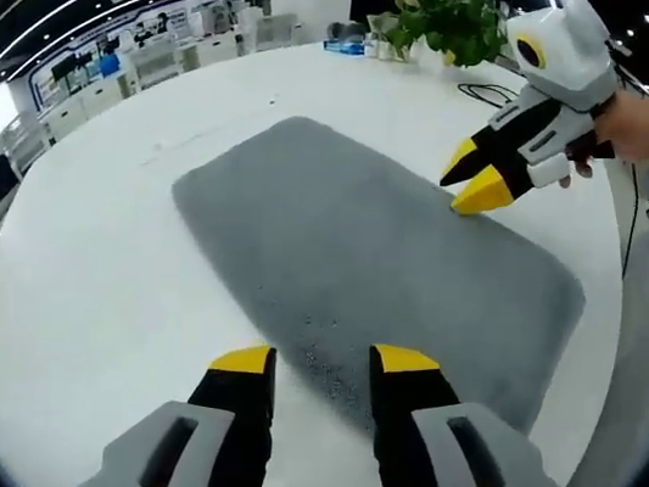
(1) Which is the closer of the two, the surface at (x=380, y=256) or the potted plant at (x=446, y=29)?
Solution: surface at (x=380, y=256)
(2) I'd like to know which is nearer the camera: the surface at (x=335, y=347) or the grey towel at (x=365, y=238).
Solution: surface at (x=335, y=347)
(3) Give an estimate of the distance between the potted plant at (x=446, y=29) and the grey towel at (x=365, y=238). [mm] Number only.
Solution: 643
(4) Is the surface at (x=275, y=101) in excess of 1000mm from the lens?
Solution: no
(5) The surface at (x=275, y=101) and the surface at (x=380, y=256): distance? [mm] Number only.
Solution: 350
